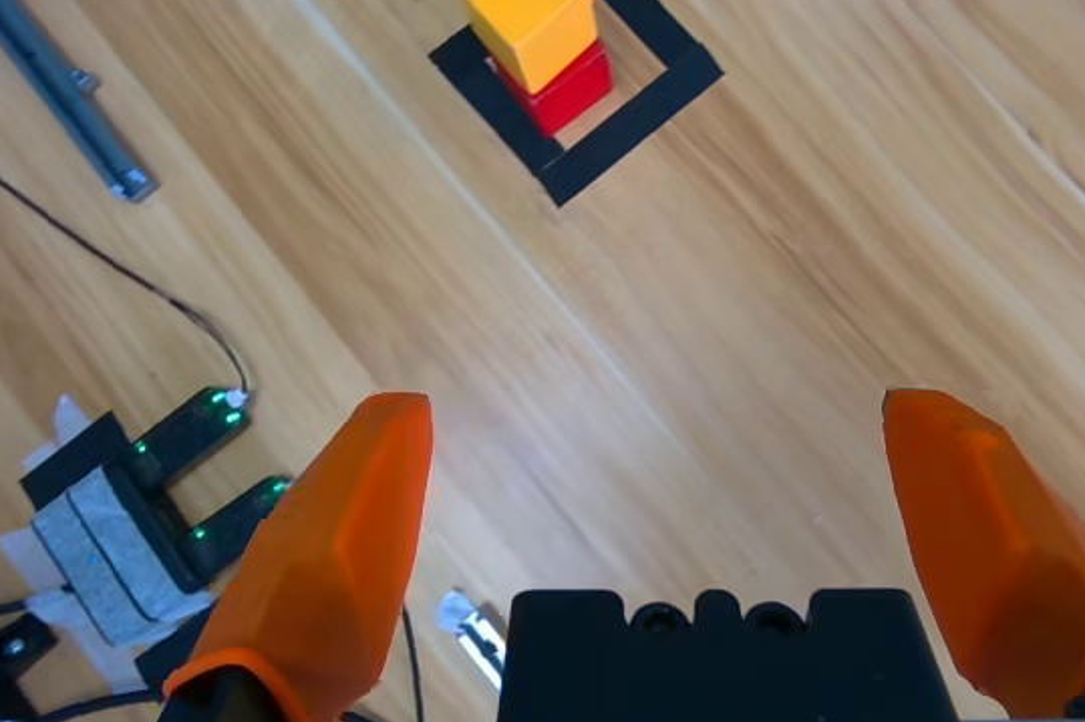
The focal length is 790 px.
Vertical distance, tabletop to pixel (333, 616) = 26.4 centimetres
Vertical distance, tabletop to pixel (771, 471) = 0.0 centimetres
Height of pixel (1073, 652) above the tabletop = 26.2 centimetres
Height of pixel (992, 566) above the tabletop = 25.2 centimetres
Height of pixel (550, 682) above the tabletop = 28.9 centimetres
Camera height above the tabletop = 36.4 centimetres
